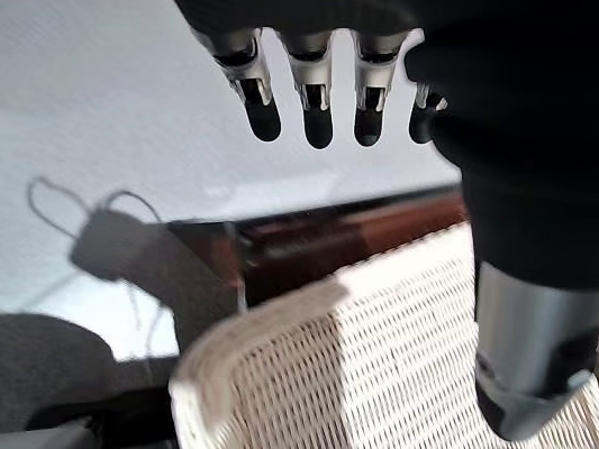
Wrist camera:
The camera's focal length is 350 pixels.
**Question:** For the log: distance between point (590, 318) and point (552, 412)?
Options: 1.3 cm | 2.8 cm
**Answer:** 2.8 cm

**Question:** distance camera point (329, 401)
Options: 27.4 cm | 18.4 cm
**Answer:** 27.4 cm

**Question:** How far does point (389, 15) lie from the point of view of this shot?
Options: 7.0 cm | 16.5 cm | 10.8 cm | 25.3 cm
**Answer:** 7.0 cm

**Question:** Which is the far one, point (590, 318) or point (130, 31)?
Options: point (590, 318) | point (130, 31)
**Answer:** point (130, 31)

